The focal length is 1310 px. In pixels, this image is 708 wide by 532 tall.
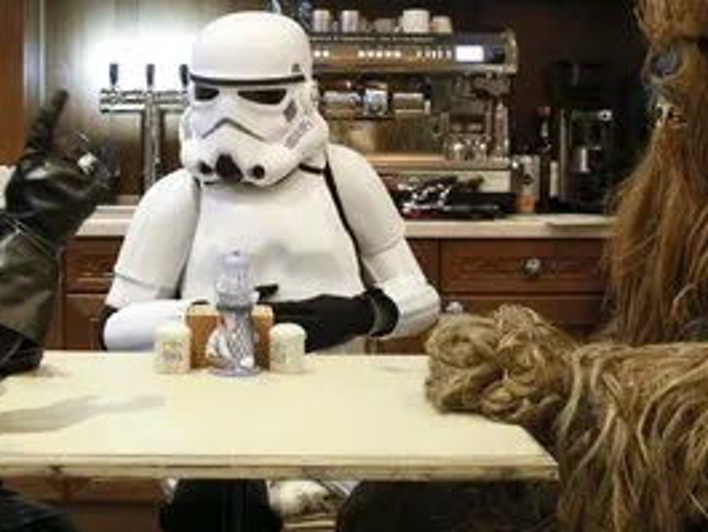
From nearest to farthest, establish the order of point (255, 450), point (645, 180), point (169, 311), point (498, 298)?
point (255, 450)
point (645, 180)
point (169, 311)
point (498, 298)

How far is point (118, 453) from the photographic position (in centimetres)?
132

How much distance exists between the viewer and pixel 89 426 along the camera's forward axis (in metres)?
1.46

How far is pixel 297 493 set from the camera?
2356 millimetres

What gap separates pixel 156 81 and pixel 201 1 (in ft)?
1.00

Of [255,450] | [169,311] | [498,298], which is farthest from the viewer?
[498,298]

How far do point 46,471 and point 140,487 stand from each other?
2283mm

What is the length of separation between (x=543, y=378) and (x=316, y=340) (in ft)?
2.69

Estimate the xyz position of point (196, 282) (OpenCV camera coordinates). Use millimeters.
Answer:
(-278, 28, 2290)

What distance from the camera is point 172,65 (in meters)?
4.24

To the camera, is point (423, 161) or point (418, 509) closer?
point (418, 509)

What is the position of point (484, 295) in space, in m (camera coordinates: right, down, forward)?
(0.37, 0.08, 3.77)

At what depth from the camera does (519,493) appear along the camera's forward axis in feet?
5.24

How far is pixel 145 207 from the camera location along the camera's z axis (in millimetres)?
2334

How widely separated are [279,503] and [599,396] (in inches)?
40.7

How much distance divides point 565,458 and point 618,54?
3.21 meters

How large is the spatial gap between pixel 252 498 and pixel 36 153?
78 centimetres

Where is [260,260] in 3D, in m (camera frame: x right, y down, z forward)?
(-0.16, -0.01, 2.27)

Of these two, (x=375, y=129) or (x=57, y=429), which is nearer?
(x=57, y=429)

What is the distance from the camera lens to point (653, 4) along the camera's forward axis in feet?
5.36

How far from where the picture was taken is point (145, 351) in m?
2.18

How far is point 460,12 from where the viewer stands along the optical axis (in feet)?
14.2
